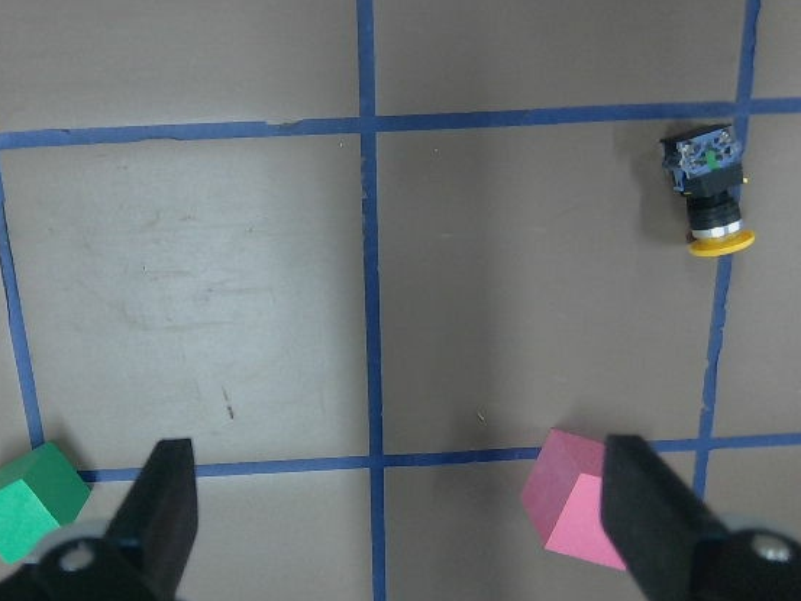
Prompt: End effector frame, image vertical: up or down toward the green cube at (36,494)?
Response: Down

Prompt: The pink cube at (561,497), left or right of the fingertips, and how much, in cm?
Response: 12.2cm to the right

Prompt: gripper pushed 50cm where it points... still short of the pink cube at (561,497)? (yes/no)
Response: No

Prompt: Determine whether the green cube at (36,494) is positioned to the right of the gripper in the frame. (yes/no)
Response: No

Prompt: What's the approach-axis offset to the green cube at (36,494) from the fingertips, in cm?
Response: 25.1cm

